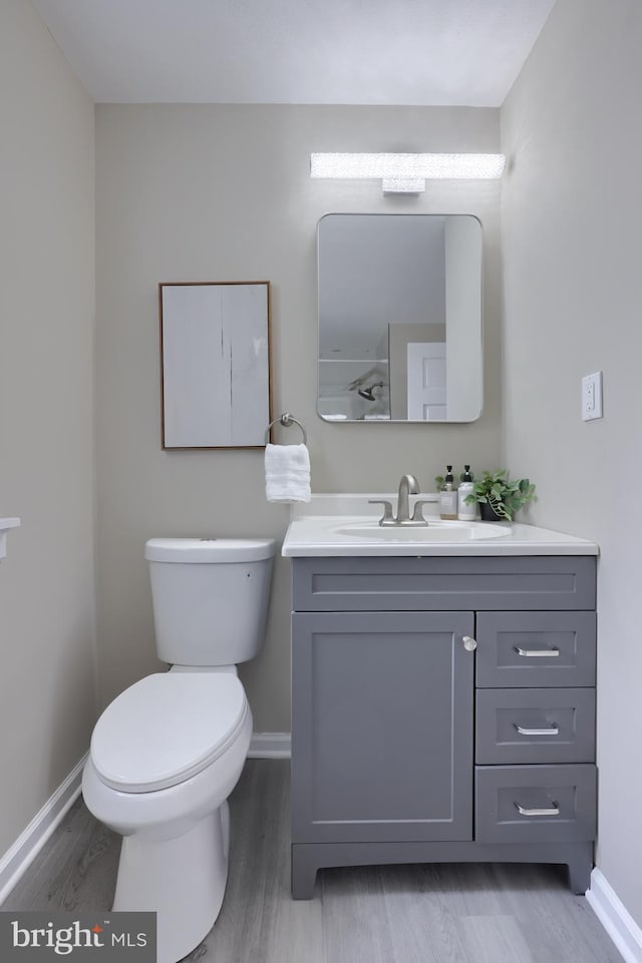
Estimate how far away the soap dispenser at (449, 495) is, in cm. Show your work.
Edge pixels: (448, 465), (448, 520)
True span ~ 17.8 cm
Span in the image = 520 - 465 = 55 px
Focal length ~ 560 px
Depth = focal length * true span / span in the image = 560 * 17.8 / 55 = 181.2 cm
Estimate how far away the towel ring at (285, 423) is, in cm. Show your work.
Edge pixels: (264, 436), (307, 436)
True span ~ 14.1 cm
Span in the image = 307 - 264 = 43 px
Depth = focal length * true span / span in the image = 560 * 14.1 / 43 = 183.6 cm
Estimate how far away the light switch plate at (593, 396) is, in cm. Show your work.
Edge pixels: (591, 373), (592, 421)
True span ~ 10.9 cm
Span in the image = sqrt((592 - 591)**2 + (421 - 373)**2) = 48 px
Depth = focal length * true span / span in the image = 560 * 10.9 / 48 = 127.2 cm
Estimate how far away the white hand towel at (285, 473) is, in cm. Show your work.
Edge pixels: (288, 444), (287, 503)
True span ~ 18.0 cm
Span in the image = sqrt((288 - 287)**2 + (503 - 444)**2) = 59 px
Depth = focal length * true span / span in the image = 560 * 18.0 / 59 = 170.8 cm
